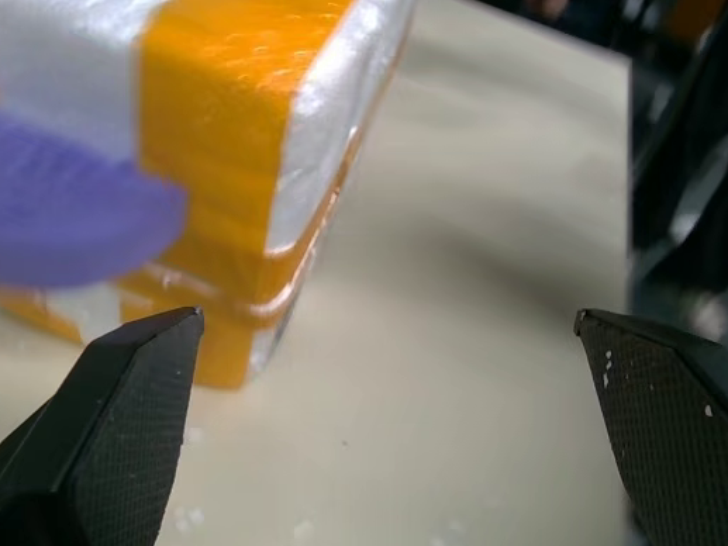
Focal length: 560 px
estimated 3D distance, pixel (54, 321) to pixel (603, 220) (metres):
0.434
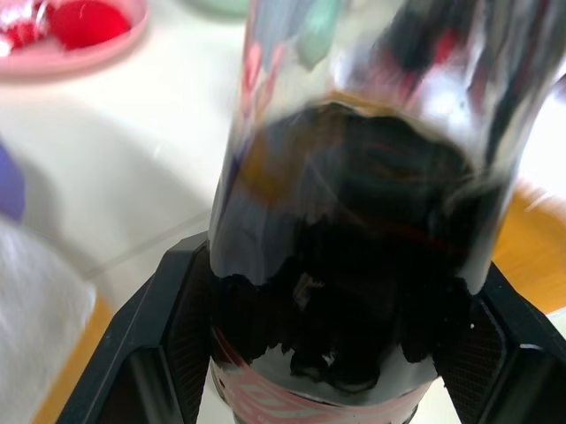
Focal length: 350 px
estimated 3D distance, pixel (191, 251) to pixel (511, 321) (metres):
0.062
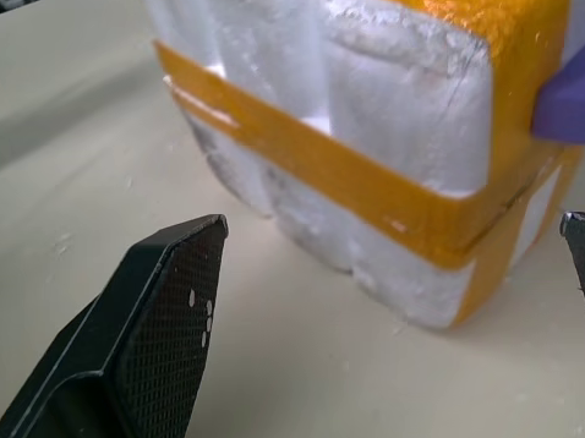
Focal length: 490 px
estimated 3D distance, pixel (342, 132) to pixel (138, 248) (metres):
0.137
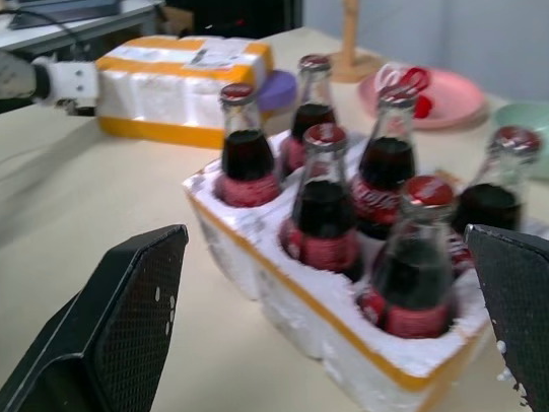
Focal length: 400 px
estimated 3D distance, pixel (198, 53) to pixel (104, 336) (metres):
0.614
